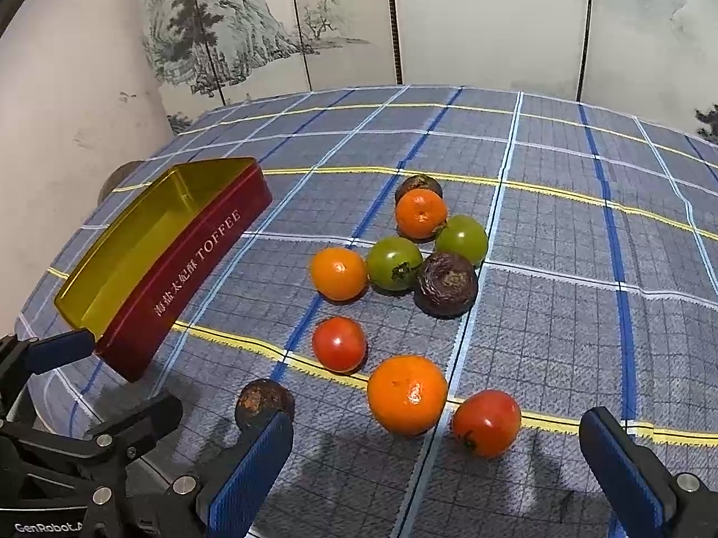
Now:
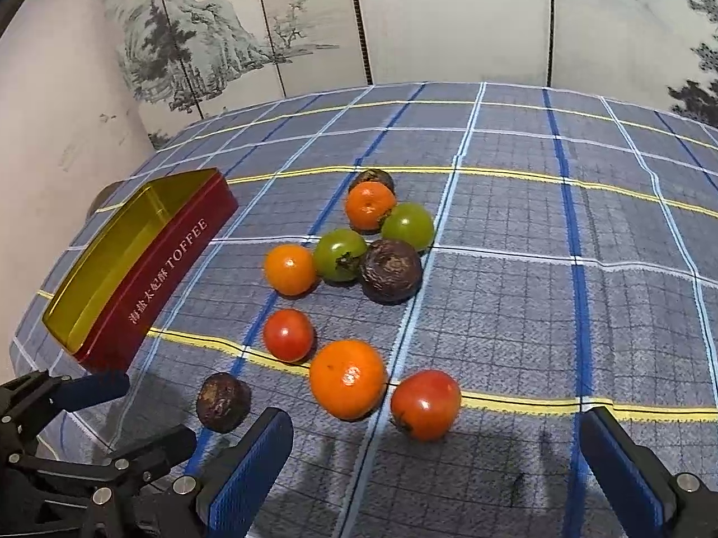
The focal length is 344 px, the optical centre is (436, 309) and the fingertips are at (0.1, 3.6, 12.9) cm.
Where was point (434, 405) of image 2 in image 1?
[499, 426]
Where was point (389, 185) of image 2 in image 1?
[439, 193]
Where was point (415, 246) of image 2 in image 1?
[471, 261]
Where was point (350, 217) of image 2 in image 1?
[399, 224]
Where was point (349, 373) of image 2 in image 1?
[415, 391]
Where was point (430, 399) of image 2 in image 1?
[495, 419]
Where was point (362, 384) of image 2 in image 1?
[426, 401]
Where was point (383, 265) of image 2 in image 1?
[441, 279]
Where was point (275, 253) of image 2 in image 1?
[322, 255]
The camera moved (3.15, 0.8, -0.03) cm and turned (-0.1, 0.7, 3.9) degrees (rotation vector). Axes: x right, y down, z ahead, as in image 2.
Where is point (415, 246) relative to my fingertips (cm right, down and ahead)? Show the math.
In image 1: (471, 261)
Lens distortion: small
Without the rotation = (471, 261) rotated by (0.1, -0.7, -3.9) degrees = (463, 258)
Disparity in x = 463 − 415 = 48 px
Pixels from centre = 463 − 436 = 27 px
Depth = (focal length × move right − pixels from centre × move ahead) / disparity = (344 × 3.15 − 27 × (-0.03)) / 48 = (1083.6 − (-0.81)) / 48 = 1084.41 / 48 = 22.6 cm
Right of the camera = (x − centre x) × depth / focal length = (415 − 436) × 22.6 / 344 = -1.4 cm
Down from the camera = (y − centre y) × depth / focal length = (246 − 309) × 22.6 / 344 = -4.1 cm
Offset = (right, down, depth) − fingertips = (-1.4, -4.1, 22.6) − (0.1, 3.6, 12.9) = (-1.5, -7.7, 9.7) cm
If I closed now, would that point be between the fingertips? no
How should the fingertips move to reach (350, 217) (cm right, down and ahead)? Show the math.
In image 1: (399, 224)
Lens distortion: too large to triangulate
Estimated depth ≈ 24.9 cm
Right of the camera ≈ -6.5 cm
Down from the camera ≈ -7.0 cm
Offset = (right, down, depth) − fingertips = (-6.5, -7.0, 24.9) − (0.1, 3.6, 12.9) = (-6.6, -10.6, 12.0) cm
If I closed now, would that point be between the fingertips? no
